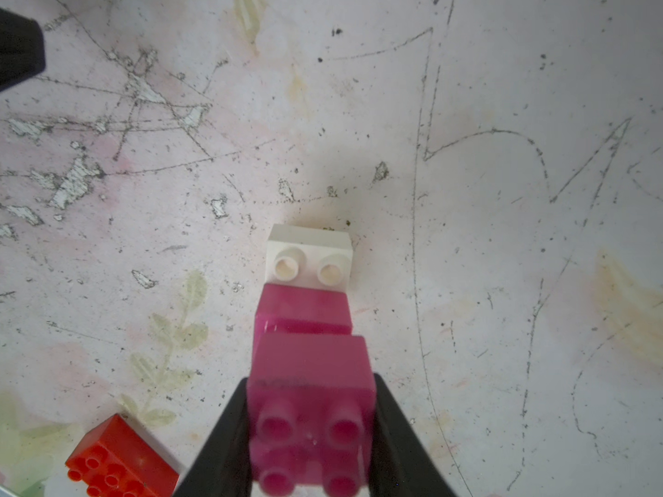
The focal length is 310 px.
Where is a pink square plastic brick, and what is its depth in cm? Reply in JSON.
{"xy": [311, 380], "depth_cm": 7.7}
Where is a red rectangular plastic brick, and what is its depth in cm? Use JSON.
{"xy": [123, 470], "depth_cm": 19.6}
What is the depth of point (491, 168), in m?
0.161
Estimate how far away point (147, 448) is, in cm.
21.3
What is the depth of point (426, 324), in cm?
18.6
